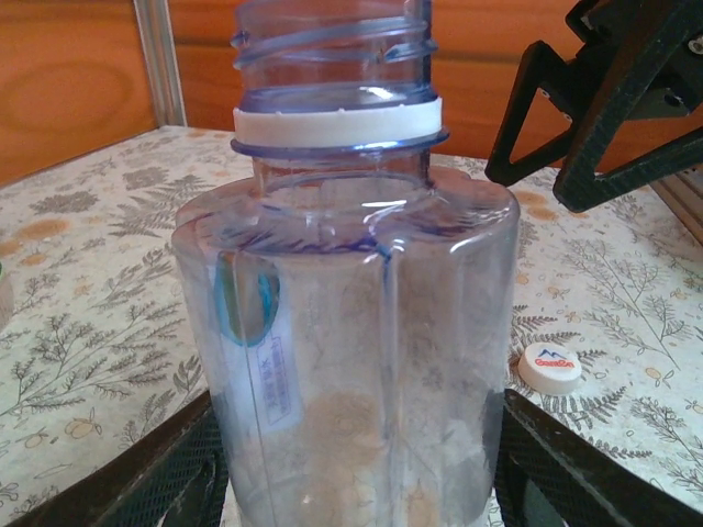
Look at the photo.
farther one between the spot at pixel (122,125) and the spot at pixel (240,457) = The spot at pixel (122,125).
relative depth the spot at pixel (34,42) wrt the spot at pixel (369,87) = 449 mm.
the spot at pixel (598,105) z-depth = 154 mm.
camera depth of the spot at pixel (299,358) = 67 mm.
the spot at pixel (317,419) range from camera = 71 mm.
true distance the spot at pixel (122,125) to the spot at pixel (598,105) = 701 mm.
